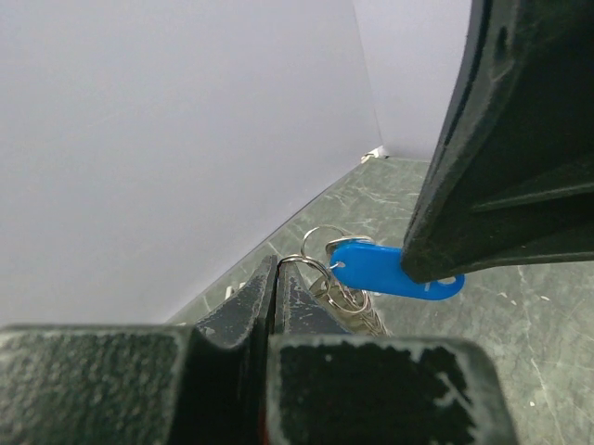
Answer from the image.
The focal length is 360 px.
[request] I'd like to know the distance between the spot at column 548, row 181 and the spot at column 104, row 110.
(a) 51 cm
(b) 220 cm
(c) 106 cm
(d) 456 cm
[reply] a
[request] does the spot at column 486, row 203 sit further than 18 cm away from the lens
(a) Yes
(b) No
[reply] b
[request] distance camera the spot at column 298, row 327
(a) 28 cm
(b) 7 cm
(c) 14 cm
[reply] b
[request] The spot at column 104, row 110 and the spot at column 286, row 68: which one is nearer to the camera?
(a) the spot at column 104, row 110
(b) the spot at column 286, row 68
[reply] a
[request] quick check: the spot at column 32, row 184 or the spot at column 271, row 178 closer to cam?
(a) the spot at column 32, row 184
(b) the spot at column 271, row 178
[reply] a
